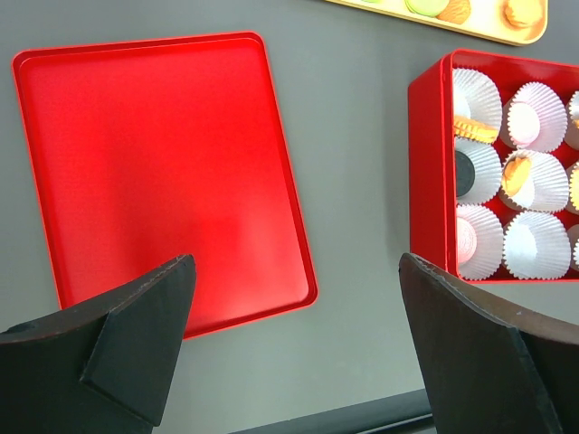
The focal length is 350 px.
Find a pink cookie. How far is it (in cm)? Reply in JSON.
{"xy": [465, 231], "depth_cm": 34.3}
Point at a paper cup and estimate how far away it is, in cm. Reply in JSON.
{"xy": [483, 262], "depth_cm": 33.2}
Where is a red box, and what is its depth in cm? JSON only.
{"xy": [431, 136], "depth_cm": 31.4}
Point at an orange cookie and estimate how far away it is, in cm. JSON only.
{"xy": [457, 13], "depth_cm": 36.3}
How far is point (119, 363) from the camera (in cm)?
8.8
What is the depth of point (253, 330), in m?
0.304
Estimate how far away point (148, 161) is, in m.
0.295
